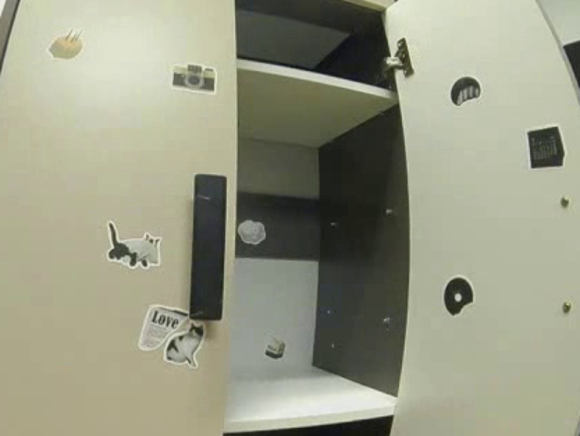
1. Check: the spot at column 320, row 400 nearer than 100cm to camera?
a. No
b. Yes
b
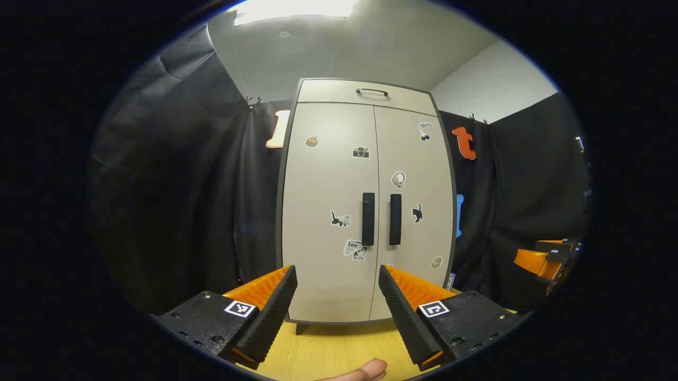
2. Check: the beige double-door shoe cabinet at pixel column 365, row 201 nearer than 54cm to camera?
a. No
b. Yes
b
